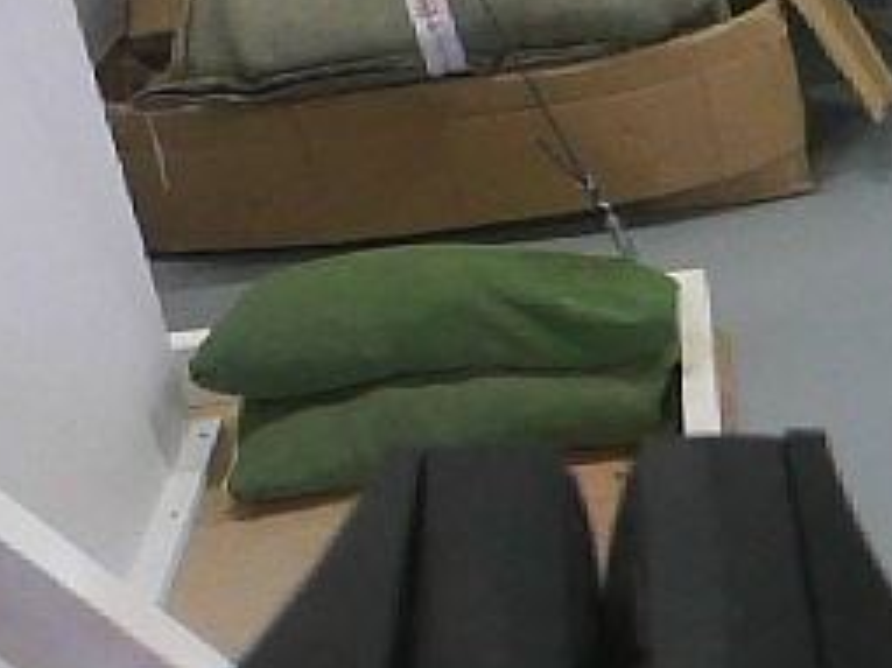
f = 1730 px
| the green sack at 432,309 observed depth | 162 cm |
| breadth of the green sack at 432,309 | 12 cm |
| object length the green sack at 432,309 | 45 cm |
